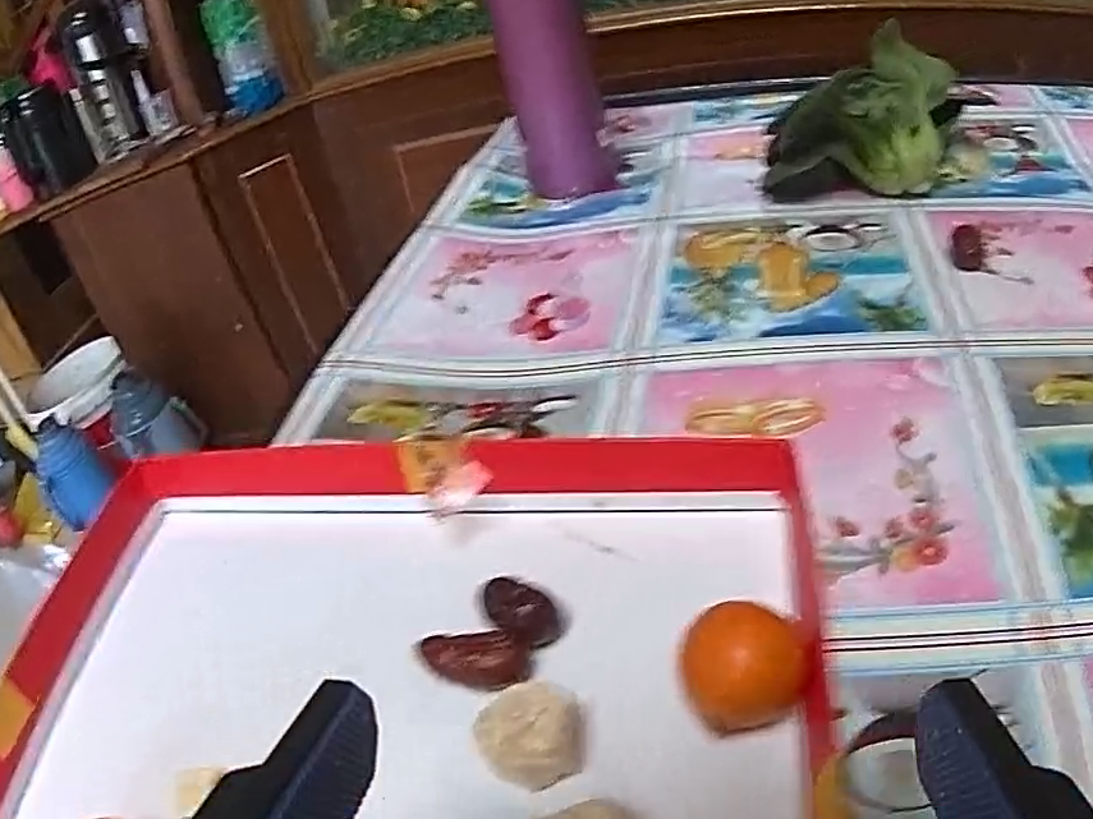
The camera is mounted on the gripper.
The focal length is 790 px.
The orange fruit at (747, 658): how wide, in inches? Answer in JSON. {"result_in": 1.2}
